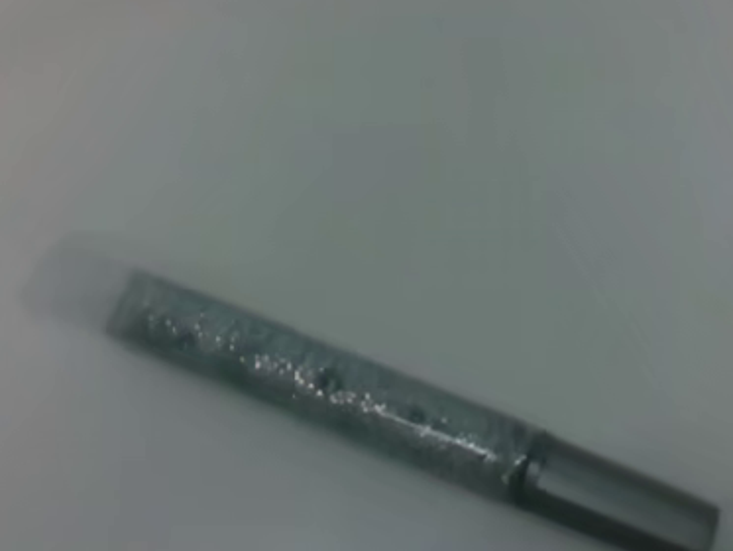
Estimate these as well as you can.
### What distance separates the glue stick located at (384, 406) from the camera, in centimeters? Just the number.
20.9

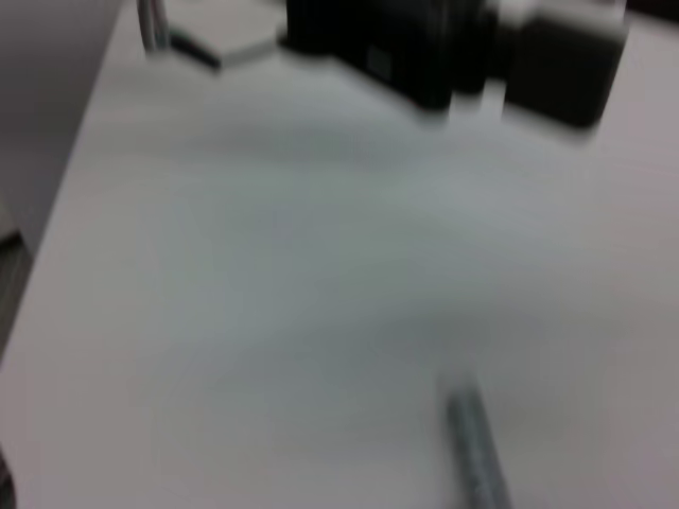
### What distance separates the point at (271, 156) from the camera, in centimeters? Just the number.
37.7

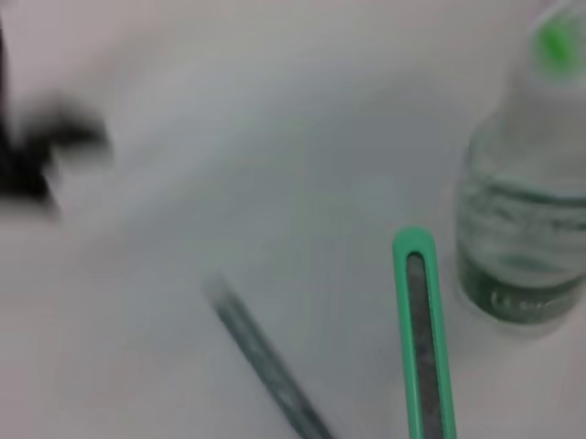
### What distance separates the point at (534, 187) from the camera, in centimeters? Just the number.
17.8

